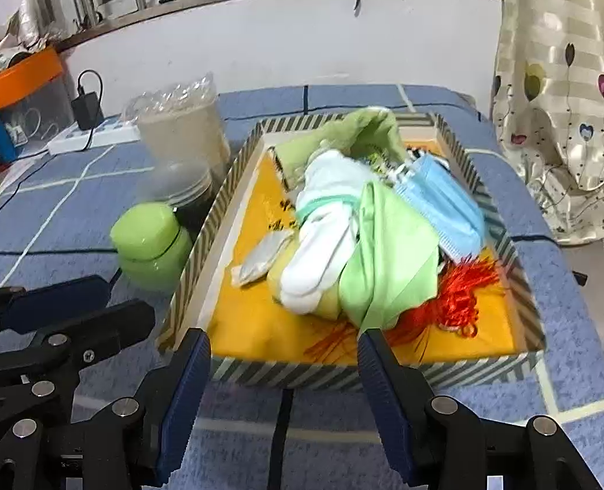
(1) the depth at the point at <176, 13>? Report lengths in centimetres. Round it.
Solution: 60 cm
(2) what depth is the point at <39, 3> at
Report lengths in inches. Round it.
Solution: 21 in
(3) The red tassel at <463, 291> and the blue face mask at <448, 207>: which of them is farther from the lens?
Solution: The blue face mask
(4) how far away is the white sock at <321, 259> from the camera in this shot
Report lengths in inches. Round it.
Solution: 8 in
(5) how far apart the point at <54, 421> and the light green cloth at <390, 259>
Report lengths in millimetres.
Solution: 192 mm
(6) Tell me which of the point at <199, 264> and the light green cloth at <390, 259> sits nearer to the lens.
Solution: The light green cloth at <390, 259>
